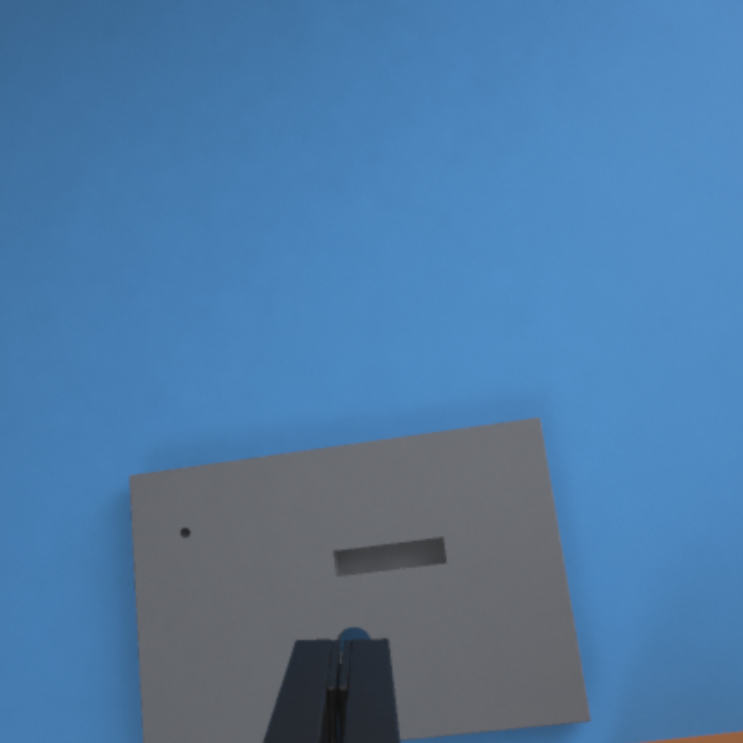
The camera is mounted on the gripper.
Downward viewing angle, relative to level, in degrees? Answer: 73
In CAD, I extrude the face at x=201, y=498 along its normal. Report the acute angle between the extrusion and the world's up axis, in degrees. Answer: 0
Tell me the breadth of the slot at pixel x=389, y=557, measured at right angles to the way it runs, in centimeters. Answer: 1.1
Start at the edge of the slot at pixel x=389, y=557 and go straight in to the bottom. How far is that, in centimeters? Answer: 0.8
